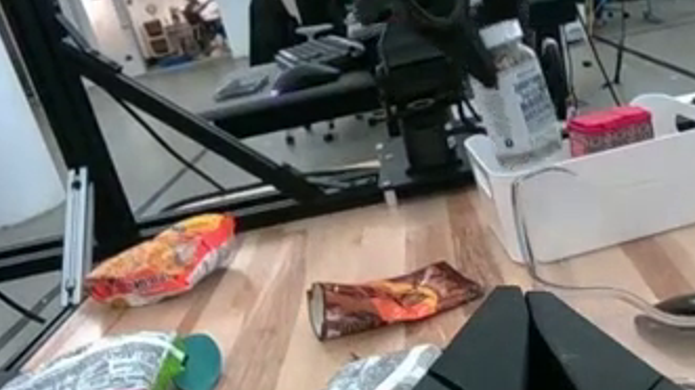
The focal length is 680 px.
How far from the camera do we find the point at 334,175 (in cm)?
84.4

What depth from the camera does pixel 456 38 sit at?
1.645ft

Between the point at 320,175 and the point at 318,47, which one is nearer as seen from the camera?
the point at 320,175

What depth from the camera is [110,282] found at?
0.66m

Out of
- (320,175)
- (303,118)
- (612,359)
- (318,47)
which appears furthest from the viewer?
(318,47)

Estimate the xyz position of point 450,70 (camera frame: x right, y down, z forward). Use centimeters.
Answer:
(11.0, -13.2, 71.5)

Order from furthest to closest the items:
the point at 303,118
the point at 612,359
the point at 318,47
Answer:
1. the point at 318,47
2. the point at 303,118
3. the point at 612,359

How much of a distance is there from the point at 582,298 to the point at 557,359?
417mm

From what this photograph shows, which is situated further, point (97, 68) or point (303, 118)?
point (303, 118)

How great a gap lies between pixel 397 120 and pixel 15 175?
363.9 cm

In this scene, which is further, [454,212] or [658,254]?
[454,212]

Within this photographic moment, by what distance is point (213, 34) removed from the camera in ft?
15.56

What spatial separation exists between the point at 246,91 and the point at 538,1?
1.889 ft

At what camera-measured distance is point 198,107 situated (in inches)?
52.07

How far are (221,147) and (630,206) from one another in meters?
0.45

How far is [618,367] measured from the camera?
0.07m

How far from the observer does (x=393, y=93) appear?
72.0 centimetres

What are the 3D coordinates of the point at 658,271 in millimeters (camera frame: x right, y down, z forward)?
(227, 56, 468)

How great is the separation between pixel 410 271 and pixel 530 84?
0.19 meters

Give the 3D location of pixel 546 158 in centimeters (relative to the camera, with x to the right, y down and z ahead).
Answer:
(15.6, -2.9, 51.3)

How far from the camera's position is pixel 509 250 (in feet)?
1.79

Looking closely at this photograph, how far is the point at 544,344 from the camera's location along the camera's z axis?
0.08m

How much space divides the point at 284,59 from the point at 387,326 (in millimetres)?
1019
